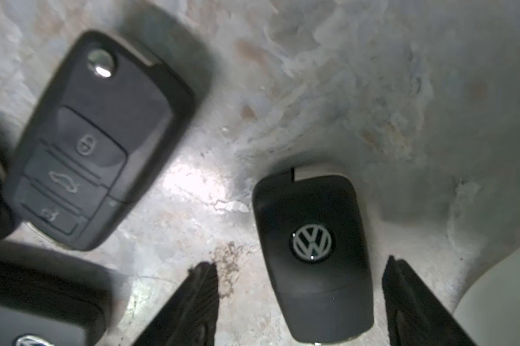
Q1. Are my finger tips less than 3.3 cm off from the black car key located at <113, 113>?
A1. nope

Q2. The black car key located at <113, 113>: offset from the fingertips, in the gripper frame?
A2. left: 5.2 cm, then up: 5.8 cm, then forward: 1.7 cm

